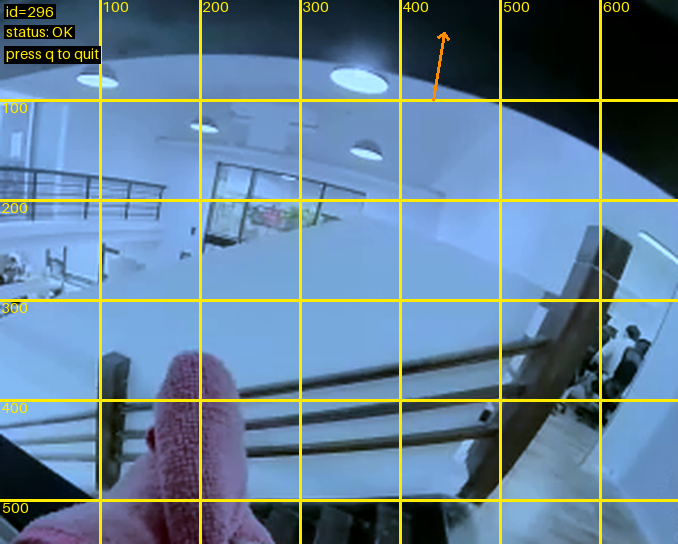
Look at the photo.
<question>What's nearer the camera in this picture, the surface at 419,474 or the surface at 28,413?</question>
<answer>the surface at 419,474</answer>
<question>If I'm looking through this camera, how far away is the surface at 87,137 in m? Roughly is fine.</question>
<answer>5.0 meters</answer>
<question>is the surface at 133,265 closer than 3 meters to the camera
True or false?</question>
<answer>false</answer>
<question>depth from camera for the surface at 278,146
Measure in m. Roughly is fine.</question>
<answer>5.8 meters</answer>
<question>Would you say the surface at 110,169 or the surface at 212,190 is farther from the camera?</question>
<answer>the surface at 212,190</answer>
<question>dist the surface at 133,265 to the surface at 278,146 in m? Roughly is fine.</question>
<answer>4.5 meters</answer>
